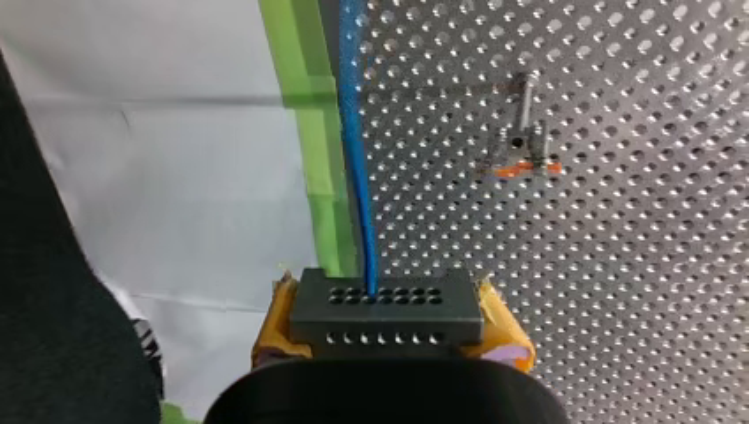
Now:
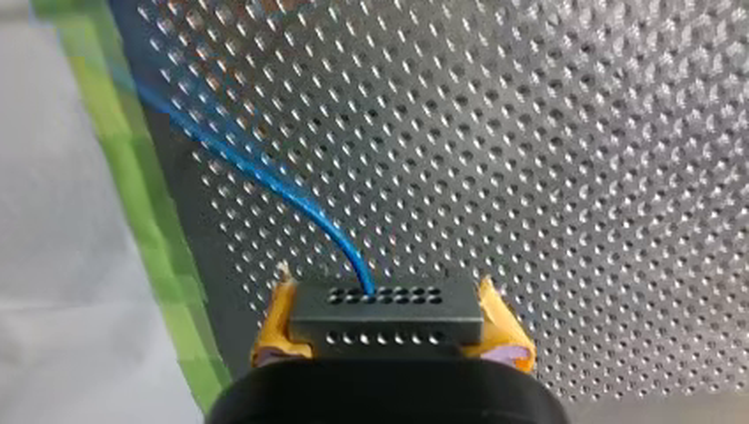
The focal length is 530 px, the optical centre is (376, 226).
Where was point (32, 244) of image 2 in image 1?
[238, 263]
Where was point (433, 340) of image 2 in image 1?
moved
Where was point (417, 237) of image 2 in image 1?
[548, 303]
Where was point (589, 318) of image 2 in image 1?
[693, 392]
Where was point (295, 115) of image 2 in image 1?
[463, 198]
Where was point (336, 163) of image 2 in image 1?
[490, 237]
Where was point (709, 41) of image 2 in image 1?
out of view
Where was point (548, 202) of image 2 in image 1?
[670, 292]
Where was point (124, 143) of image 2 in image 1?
[326, 202]
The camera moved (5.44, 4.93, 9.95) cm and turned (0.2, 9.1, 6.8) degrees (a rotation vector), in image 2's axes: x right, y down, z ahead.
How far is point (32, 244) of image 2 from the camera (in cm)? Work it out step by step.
Same point in image 1: (238, 263)
Lens distortion: small
With the camera's turn undone = (238, 263) rotated by (-0.2, -9.1, -6.8) degrees = (149, 289)
Shift in x = 149 - 32 = 117 px
Pixels from centre = 149 - 376 = -227 px
Depth = (focal length * move right - pixels from centre * move ahead) / shift = (530 * 5.44 - (-227) * 9.95) / 117 = (2883.2 - (-2258.65)) / 117 = 5141.85 / 117 = 43.9 cm
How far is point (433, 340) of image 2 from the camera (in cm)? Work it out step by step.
Same point in image 1: it moved, so can't triangulate
Depth by eye: about 11.5 cm
